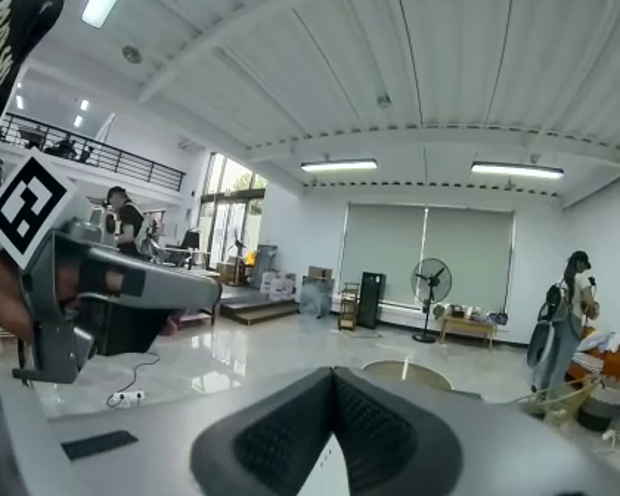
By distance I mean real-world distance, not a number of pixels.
The direct distance between the spot at x=194, y=130 and the spot at x=321, y=273 works out to 3.40 m.
The direct distance between the spot at x=157, y=328 and the spot at x=520, y=291 works out to 4.61 m.
The direct distance between the spot at x=288, y=223 and the spot at x=384, y=180 works out to 2.42 m.
The distance between the camera and the spot at x=321, y=273 comes out to 4.65 m.
The spot at x=288, y=223 lies at roughly 5.34 m from the camera.
